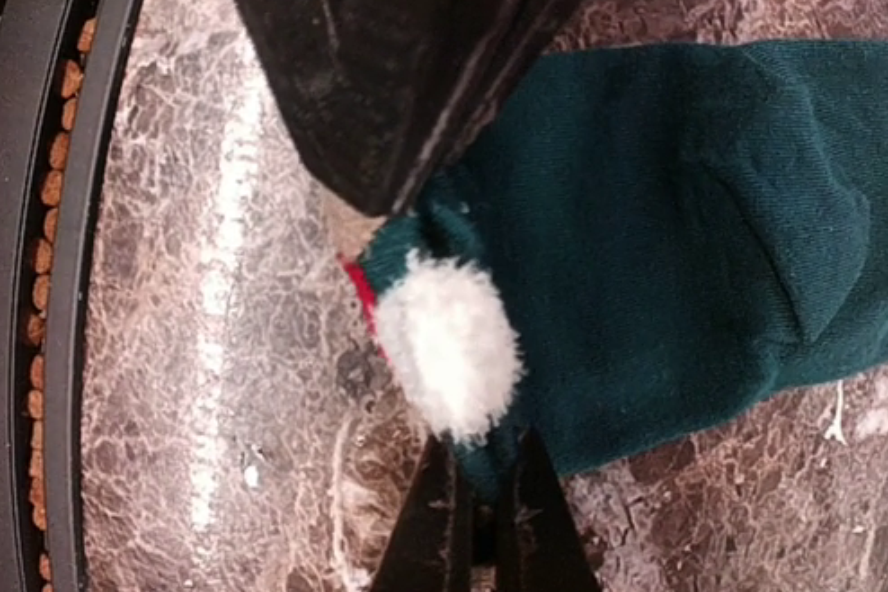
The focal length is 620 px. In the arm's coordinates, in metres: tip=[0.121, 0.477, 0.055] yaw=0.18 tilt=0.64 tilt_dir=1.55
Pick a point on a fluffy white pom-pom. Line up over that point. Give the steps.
Fluffy white pom-pom: pixel (448, 342)
Spot straight below the gripper: (453, 396)
Offset right in the picture: about -0.006 m
Offset up in the picture: about 0.018 m
Picture right, in the arm's axes = (cos(yaw), sin(yaw)) = (cos(0.18), sin(0.18)) = (0.984, 0.179)
Picture up, in the arm's axes = (-sin(yaw), cos(yaw)) = (-0.179, 0.984)
Move = offset right * picture right + offset up * picture up = -0.006 * (0.984, 0.179) + 0.018 * (-0.179, 0.984) = (-0.009, 0.017) m
New position = tip + move = (0.121, 0.477) + (-0.009, 0.017) = (0.112, 0.494) m
Distance to move = sqrt((-0.009)^2 + 0.017^2) = 0.019 m
Lined up before moving (within 0.02 m)? 0.019 < 0.02, so yes
